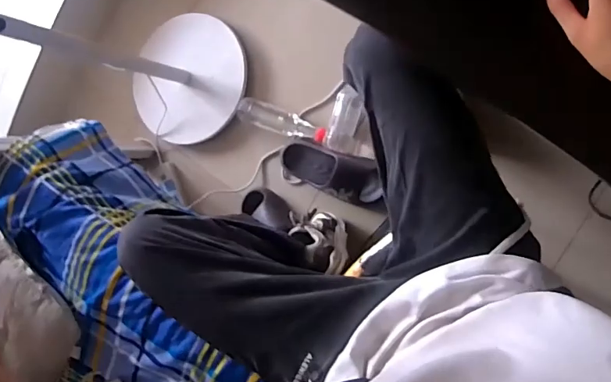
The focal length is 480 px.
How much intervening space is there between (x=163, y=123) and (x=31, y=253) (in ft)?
1.823

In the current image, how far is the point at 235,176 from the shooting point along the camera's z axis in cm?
126.2

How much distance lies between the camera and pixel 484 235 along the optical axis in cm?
54.6

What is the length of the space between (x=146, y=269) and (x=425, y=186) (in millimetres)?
409

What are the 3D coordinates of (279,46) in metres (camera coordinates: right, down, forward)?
(-0.067, -0.363, 1.171)

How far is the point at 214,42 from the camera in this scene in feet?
4.048

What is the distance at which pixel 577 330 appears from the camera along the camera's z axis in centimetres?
39.6

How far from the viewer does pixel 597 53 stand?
1.091 feet

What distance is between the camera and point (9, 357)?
2.677ft

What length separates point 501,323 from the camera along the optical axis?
0.471 meters

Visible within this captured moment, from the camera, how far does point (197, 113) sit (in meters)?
1.244

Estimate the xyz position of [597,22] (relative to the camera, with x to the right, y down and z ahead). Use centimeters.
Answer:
(23.8, -13.4, 32.2)

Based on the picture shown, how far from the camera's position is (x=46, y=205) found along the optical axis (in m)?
0.812

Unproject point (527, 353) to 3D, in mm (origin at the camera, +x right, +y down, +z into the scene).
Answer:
(212, 161, 412)
